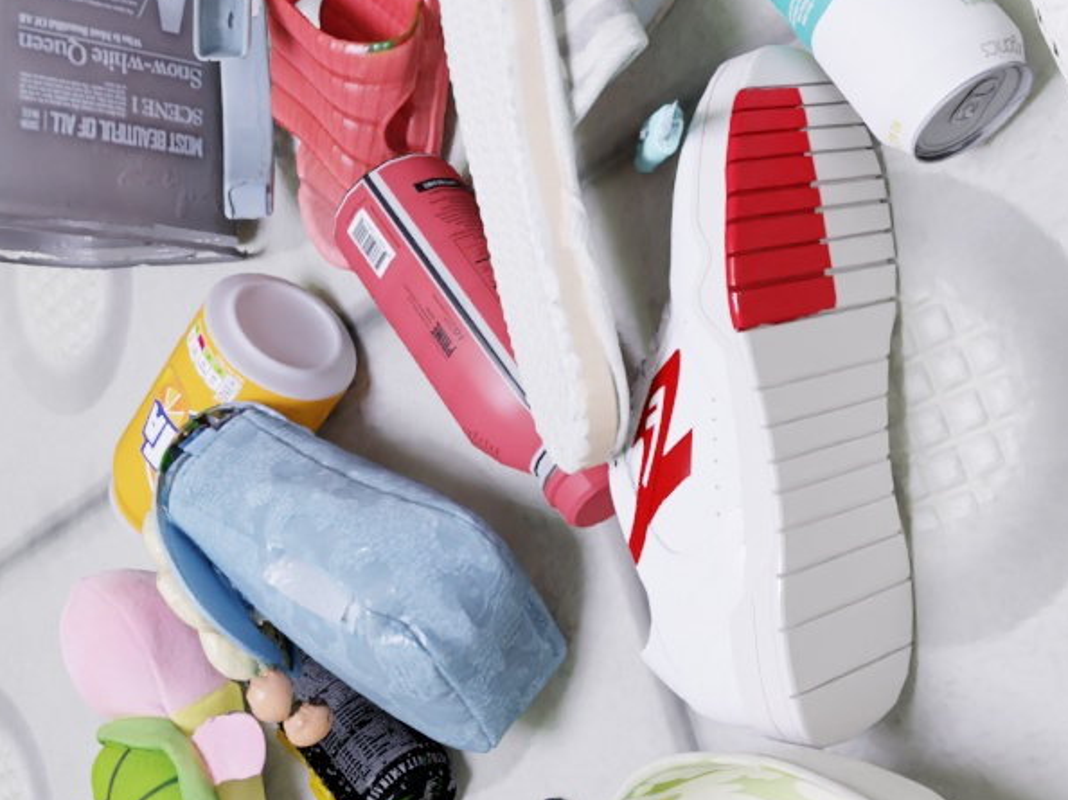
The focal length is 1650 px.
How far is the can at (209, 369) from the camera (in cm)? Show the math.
Opposite edges: (301, 286), (137, 532)
Real size across the line of sight ≈ 14.5 cm
Apparent size = sqrt((301 - 137)^2 + (532 - 286)^2) = 296 px
Depth = focal length * real size / apparent size = 1650 * 14.5 / 296 = 80.8 cm
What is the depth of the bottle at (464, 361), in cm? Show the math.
Opposite edges: (395, 157), (576, 528)
Real size across the line of sight ≈ 17.1 cm
Apparent size = sqrt((576 - 395)^2 + (528 - 157)^2) = 413 px
Depth = focal length * real size / apparent size = 1650 * 17.1 / 413 = 68.3 cm
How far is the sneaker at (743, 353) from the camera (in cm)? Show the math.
Opposite edges: (756, 48), (787, 742)
Real size across the line of sight ≈ 24.7 cm
Apparent size = sqrt((787 - 756)^2 + (742 - 48)^2) = 695 px
Depth = focal length * real size / apparent size = 1650 * 24.7 / 695 = 58.6 cm
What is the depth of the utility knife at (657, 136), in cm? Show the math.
Opposite edges: (685, 113), (634, 164)
Real size across the line of sight ≈ 2.5 cm
Apparent size = sqrt((685 - 634)^2 + (164 - 113)^2) = 72 px
Depth = focal length * real size / apparent size = 1650 * 2.5 / 72 = 57.3 cm
